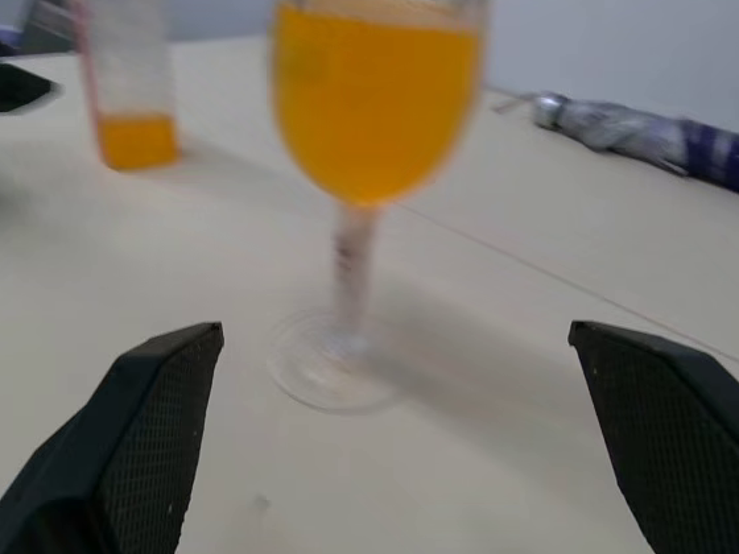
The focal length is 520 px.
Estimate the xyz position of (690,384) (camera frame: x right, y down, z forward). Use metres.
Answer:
(0.043, 0.015, 0.071)

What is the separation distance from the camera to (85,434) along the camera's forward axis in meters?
0.059

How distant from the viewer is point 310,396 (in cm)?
21.7

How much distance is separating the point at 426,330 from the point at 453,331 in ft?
0.044

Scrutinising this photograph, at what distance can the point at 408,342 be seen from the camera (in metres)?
0.253

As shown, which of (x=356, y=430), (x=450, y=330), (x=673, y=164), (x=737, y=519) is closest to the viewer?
(x=737, y=519)

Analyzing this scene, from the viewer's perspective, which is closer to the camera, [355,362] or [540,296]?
[355,362]

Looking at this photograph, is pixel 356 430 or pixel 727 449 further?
pixel 356 430

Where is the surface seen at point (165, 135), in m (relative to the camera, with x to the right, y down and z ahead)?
(-0.156, -0.109, 0.391)

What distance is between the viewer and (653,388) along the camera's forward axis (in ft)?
0.255

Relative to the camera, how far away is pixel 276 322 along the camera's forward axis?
0.832ft

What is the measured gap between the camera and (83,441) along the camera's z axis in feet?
0.193

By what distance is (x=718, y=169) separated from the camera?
483 mm

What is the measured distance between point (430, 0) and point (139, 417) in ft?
0.431

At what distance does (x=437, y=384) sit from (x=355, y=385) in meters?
0.037

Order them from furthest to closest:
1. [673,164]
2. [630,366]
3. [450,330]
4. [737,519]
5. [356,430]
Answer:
[673,164] > [450,330] > [356,430] > [630,366] > [737,519]

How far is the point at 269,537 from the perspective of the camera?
0.513ft

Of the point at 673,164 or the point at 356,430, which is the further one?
the point at 673,164

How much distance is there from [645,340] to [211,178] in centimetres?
35.5

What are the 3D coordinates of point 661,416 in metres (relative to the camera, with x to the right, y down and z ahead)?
(0.042, 0.020, 0.076)

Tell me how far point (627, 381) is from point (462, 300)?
204mm

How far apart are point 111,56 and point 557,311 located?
0.330 meters

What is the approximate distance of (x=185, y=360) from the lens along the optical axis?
3.14 inches
